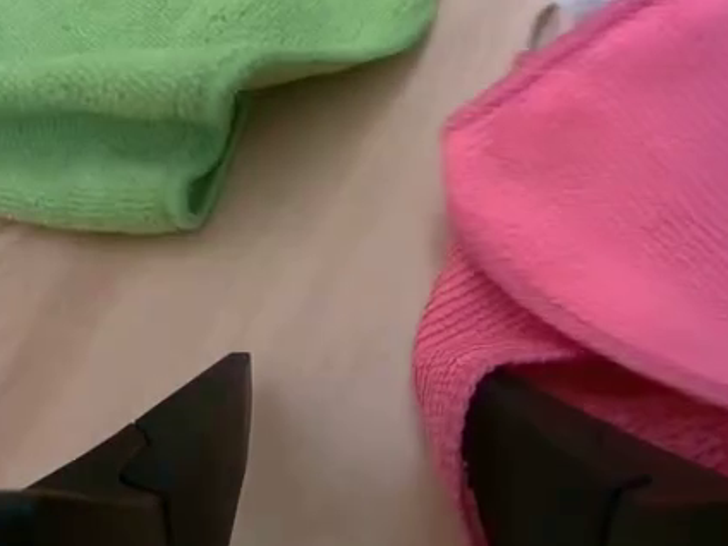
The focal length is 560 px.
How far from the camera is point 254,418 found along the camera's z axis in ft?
0.34

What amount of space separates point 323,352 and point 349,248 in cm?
2.3

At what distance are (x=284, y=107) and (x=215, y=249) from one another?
1.51 inches

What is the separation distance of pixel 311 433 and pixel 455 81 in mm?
83

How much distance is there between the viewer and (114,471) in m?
0.06

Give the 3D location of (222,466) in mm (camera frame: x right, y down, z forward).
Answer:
(-21, 28, 79)

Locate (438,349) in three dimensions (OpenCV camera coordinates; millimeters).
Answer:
(13, 14, 104)

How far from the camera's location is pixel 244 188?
0.12 metres

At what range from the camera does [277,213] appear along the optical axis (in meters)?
0.12

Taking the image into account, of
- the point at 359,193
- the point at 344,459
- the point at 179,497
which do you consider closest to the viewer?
the point at 179,497

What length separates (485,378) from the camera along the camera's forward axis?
0.10 m

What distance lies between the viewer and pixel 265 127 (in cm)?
12.9

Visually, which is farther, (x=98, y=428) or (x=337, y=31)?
(x=337, y=31)

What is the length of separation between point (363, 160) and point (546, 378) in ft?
0.19

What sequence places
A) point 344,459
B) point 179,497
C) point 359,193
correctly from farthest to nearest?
1. point 359,193
2. point 344,459
3. point 179,497

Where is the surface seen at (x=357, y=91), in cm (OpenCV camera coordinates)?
(-0.2, -4.2, 13.0)

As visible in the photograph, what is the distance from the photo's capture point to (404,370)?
106mm

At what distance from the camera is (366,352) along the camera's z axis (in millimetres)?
108

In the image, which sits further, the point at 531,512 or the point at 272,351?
the point at 272,351

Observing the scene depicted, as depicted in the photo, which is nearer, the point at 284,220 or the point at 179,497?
the point at 179,497

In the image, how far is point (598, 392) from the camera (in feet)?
0.33

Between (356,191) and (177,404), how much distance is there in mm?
62

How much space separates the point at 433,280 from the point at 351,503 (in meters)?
0.04
